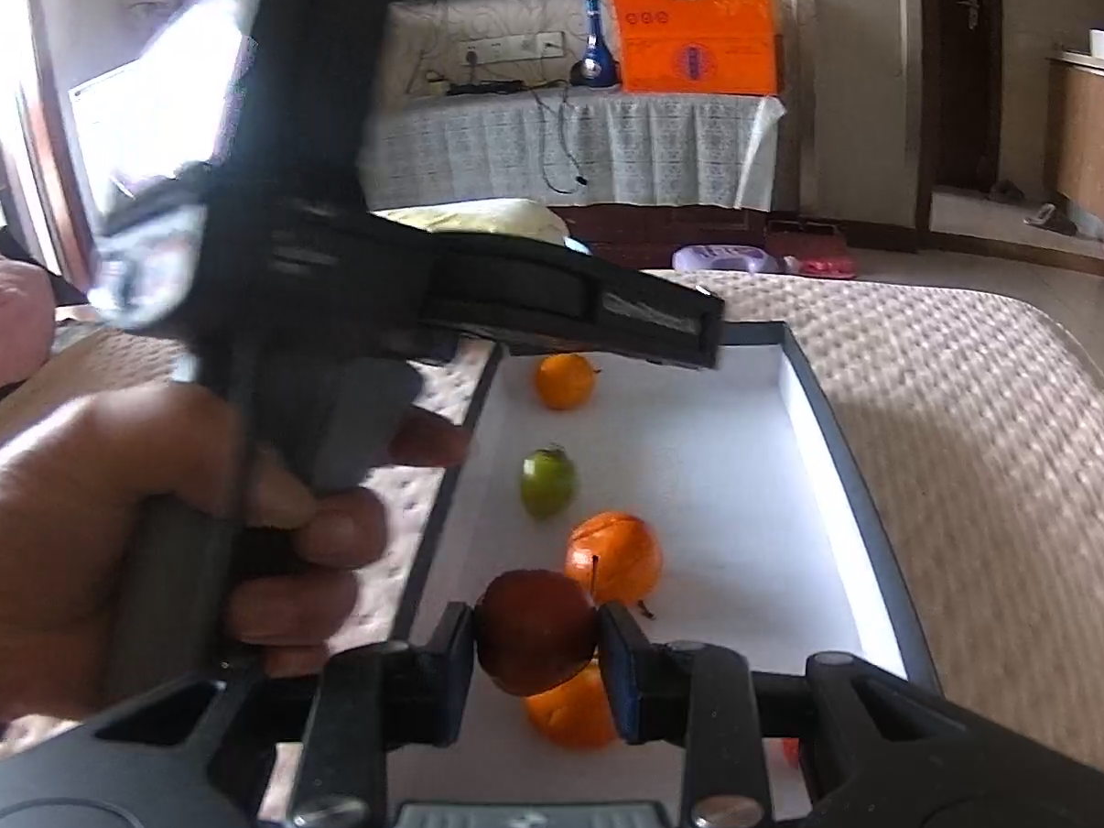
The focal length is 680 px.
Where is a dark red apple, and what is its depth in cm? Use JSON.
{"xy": [535, 645], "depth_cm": 12.2}
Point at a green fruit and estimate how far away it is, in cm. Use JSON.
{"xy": [548, 482], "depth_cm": 31.3}
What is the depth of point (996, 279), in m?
1.72
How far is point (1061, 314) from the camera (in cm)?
151.9
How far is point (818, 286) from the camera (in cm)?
52.2
